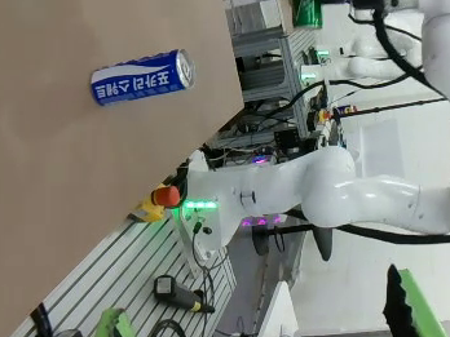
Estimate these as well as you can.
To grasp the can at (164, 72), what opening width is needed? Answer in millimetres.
48 mm
